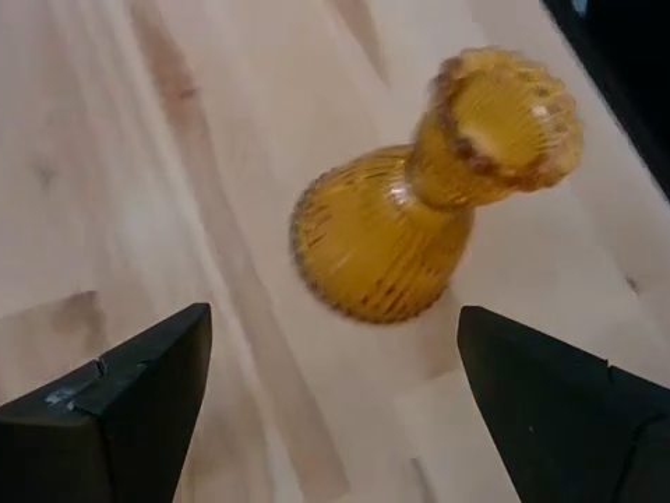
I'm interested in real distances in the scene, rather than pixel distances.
Distance, point (x=549, y=63) to point (x=200, y=450)? -> 28cm
Point (x=362, y=85) from point (x=363, y=403), distance? -> 15cm
Could you estimate how far point (x=549, y=63) is from the camera? -> 28cm
Seen from the camera, which is farther off, point (x=363, y=403) or point (x=362, y=85)? -> point (x=362, y=85)
